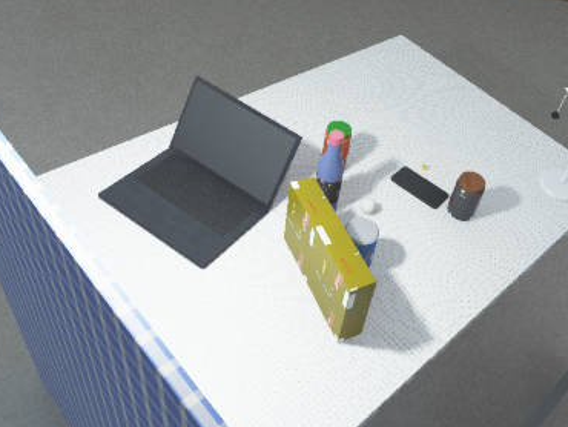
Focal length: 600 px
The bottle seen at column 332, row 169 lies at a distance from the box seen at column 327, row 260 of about 0.25 m.
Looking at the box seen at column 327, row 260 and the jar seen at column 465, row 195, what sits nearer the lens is the box.
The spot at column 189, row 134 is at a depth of 1.48 m.
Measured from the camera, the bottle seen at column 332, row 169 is 1.31 m away.
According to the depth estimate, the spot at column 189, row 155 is 1.49 m from the camera.
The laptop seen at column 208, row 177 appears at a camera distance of 1.46 m.
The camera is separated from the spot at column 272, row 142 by 1.37 m.
